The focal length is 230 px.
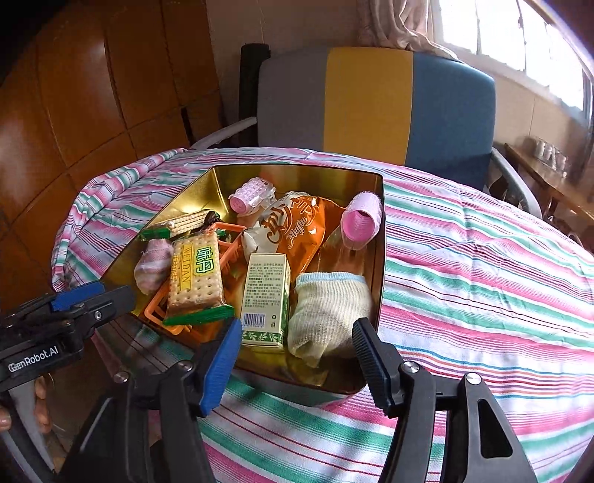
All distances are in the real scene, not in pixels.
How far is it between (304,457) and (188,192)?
351mm

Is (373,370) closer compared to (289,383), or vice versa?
(373,370)

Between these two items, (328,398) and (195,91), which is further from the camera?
(195,91)

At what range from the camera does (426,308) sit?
0.196m

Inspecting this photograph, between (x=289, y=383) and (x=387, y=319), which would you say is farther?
(x=387, y=319)

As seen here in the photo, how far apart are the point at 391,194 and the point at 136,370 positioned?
1.381ft

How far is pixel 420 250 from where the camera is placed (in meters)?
0.252

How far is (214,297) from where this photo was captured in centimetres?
16.6

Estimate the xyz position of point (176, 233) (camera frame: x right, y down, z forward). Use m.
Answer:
(-0.137, -0.032, 0.237)

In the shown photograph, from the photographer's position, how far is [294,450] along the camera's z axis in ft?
0.400

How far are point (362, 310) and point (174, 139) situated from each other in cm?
143.3

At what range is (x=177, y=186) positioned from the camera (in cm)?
43.9

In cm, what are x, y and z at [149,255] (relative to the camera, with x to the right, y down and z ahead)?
(-16.2, -0.6, 21.5)

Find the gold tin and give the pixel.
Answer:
(379, 260)

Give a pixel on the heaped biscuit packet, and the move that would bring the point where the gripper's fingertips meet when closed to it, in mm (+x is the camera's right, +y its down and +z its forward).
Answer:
(197,275), offset (-84, -24, 50)

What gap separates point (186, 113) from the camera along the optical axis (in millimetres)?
1085

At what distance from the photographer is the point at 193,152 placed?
642mm

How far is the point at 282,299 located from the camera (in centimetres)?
15.9

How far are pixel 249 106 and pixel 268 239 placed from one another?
3.832 ft
